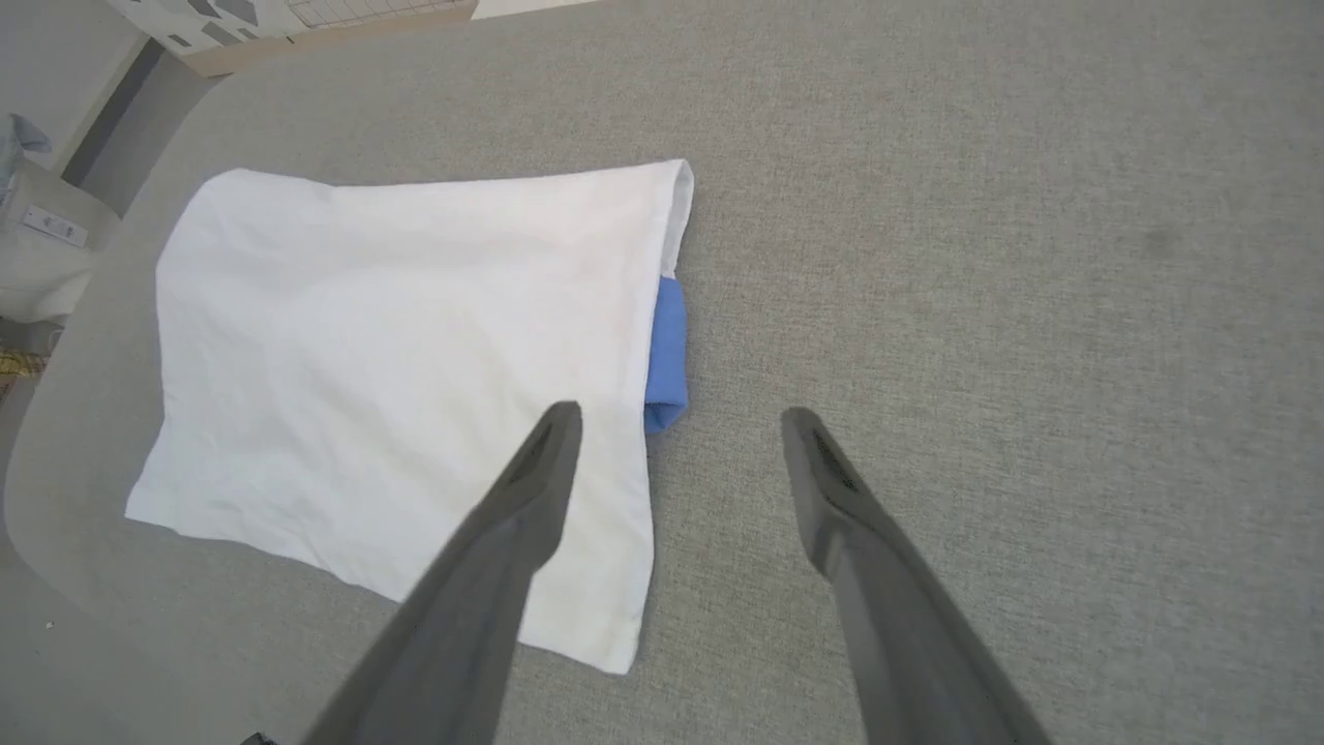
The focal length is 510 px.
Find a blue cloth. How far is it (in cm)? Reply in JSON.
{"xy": [664, 389], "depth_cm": 20.1}
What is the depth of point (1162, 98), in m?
0.207
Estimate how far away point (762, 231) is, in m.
0.233
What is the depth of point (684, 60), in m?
0.294
